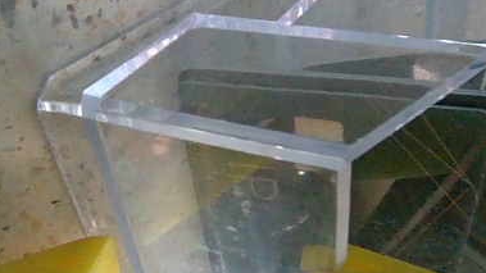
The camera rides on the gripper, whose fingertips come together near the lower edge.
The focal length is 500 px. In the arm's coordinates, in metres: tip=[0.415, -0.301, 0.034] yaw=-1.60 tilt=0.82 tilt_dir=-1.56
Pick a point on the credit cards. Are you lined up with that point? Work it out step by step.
Credit cards: at (264, 195)
Spot straight below the gripper: (206, 262)
Offset right in the picture ≈ -0.002 m
Offset up in the picture ≈ 0.025 m
Picture right, in the arm's axes = (cos(yaw), sin(yaw)) = (cos(-1.60), sin(-1.60)) = (-0.029, -1.000)
Picture up, in the arm's axes = (-sin(yaw), cos(yaw)) = (1.000, -0.029)
Move = offset right × picture right + offset up × picture up = -0.002 × (-0.029, -1.000) + 0.025 × (1.000, -0.029) = (0.025, 0.001) m
New position = tip + move = (0.415, -0.301) + (0.025, 0.001) = (0.440, -0.300) m
Distance to move = √(0.025² + 0.001²) = 0.025 m
Lined up (within 0.02 m)? 0.025 ≥ 0.02, so no
